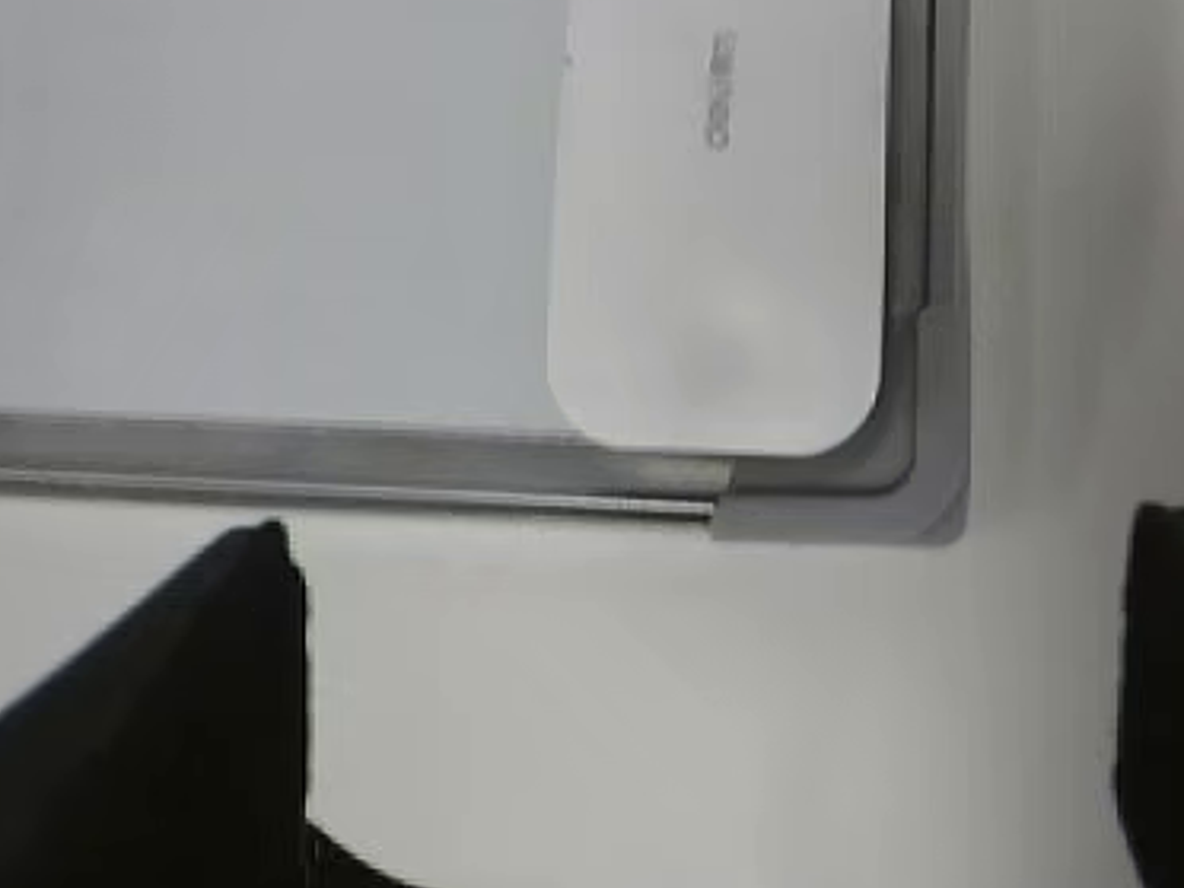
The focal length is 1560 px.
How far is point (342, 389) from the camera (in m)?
0.322
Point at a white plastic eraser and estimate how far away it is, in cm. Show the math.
Location: (724, 109)
Edges: (557, 121), (885, 130)
Size in pixels = sqrt((885 - 557)^2 + (130 - 121)^2) = 328 px
True size: about 6.5 cm
Depth = focal length * true size / size in pixels = 1560 * 6.5 / 328 = 30.9 cm
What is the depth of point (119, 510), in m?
0.329
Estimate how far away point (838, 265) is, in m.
0.287
